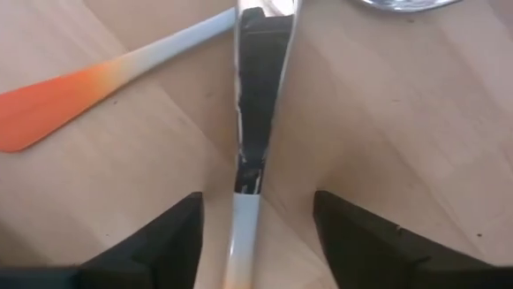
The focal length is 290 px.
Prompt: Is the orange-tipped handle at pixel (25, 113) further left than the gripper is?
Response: yes

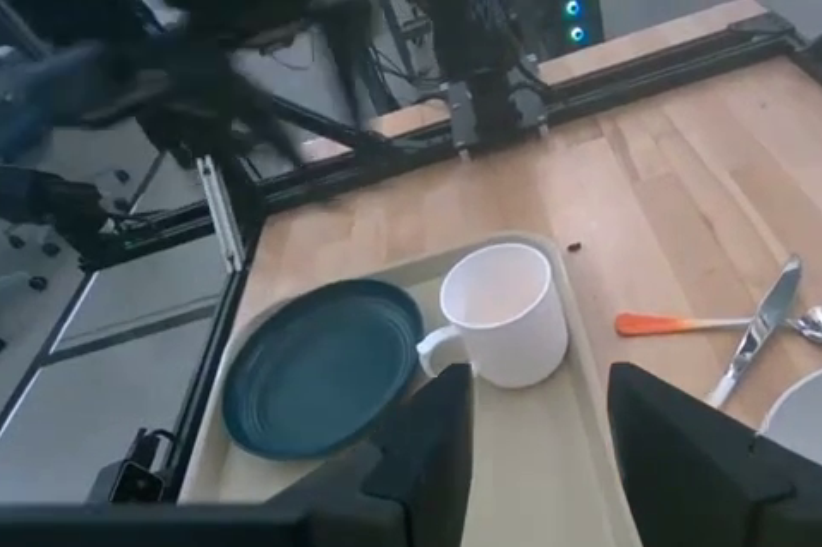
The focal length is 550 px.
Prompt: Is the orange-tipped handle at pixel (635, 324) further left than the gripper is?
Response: no

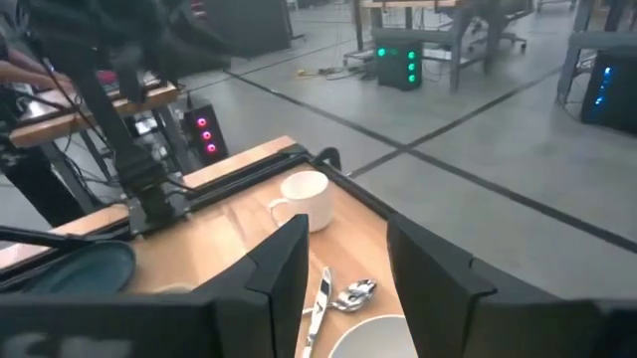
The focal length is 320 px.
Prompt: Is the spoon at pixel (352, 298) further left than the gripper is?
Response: no

